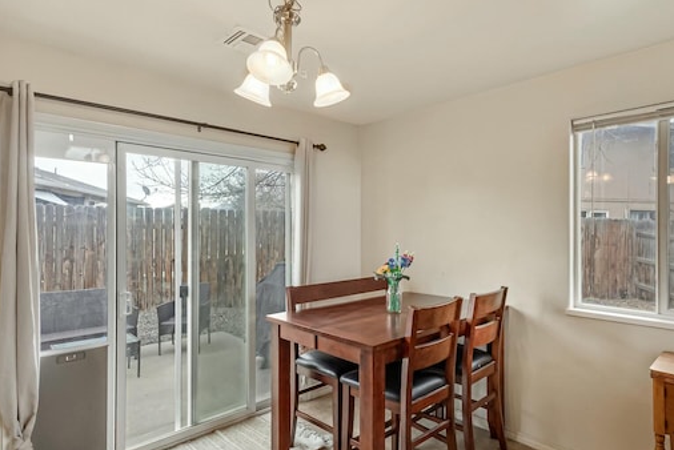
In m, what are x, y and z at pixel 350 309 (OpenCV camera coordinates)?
(0.10, 0.57, 2.64)

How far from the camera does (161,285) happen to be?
9.03 feet

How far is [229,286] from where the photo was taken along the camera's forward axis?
120 inches

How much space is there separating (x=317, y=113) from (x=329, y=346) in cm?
217

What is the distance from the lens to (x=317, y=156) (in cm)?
355

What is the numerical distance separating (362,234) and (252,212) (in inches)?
45.5

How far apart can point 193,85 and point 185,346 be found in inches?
72.0

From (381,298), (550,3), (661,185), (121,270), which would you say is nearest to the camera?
(550,3)

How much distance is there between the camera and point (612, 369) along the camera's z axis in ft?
7.23

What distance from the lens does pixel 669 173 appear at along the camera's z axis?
2135mm

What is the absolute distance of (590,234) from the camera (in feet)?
8.02

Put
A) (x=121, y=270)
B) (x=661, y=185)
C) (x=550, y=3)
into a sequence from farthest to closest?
(x=121, y=270) → (x=661, y=185) → (x=550, y=3)

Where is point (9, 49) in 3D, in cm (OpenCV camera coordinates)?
(-170, -91, 222)

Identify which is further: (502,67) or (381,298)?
(381,298)

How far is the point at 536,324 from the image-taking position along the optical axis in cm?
255

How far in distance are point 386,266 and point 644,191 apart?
5.21 feet

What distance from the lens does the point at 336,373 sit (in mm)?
2264

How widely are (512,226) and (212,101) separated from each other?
231 cm

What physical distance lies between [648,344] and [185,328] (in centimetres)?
289

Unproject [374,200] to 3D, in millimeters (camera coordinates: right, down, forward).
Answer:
(365, -228, 3723)

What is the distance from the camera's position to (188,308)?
112 inches

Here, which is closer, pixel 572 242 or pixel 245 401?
pixel 572 242

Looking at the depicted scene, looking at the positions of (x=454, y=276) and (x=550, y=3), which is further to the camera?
(x=454, y=276)
